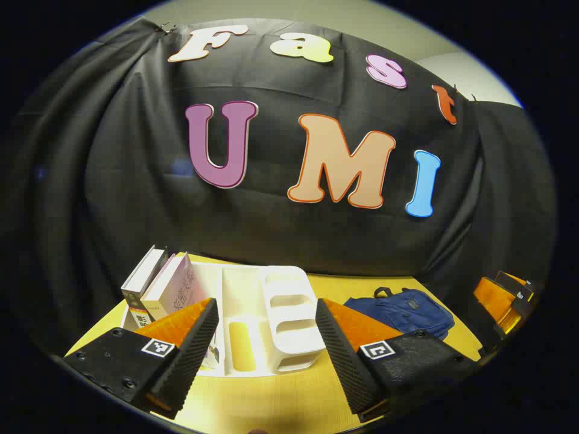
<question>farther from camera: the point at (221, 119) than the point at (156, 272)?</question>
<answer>Yep</answer>
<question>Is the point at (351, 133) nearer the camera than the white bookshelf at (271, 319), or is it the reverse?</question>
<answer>white bookshelf at (271, 319)</answer>
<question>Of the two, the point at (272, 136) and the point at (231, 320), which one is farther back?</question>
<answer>point at (272, 136)</answer>
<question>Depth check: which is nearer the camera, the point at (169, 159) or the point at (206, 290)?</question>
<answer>point at (206, 290)</answer>
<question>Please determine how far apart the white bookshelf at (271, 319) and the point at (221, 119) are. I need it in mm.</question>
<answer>586</answer>
